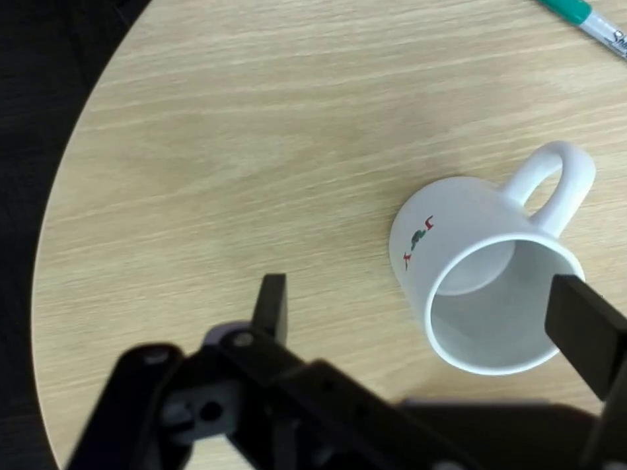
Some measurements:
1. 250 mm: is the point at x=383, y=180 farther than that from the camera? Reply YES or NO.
YES.
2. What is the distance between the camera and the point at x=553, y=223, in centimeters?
~26.7 cm.
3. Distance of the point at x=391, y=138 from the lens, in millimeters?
~334 mm.
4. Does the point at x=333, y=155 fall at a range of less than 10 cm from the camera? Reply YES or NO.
NO.
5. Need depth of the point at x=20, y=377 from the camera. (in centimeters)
~130.6 cm.
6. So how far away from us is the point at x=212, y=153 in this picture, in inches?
~13.3 in.
